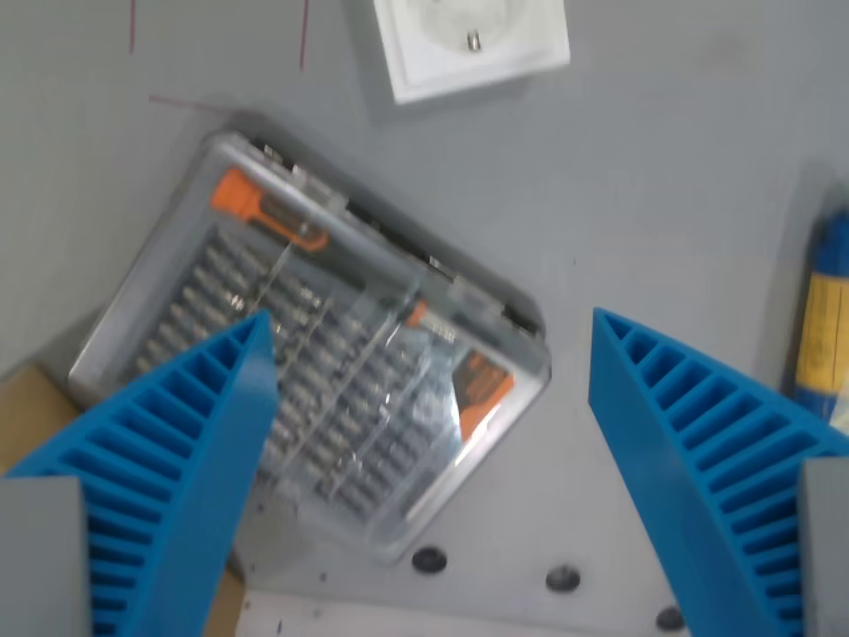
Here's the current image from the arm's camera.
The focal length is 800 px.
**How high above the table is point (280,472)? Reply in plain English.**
It's 2.0 cm up.

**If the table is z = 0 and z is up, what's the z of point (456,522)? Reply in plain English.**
It's 0.0 cm up.

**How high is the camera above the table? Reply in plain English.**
The camera is at 33.1 cm.

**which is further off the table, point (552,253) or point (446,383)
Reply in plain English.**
Point (446,383) is higher.

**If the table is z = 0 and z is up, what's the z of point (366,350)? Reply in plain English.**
Its height is 1.9 cm.

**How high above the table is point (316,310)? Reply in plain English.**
Its height is 1.9 cm.

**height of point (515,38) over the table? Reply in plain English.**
It's 4.7 cm up.

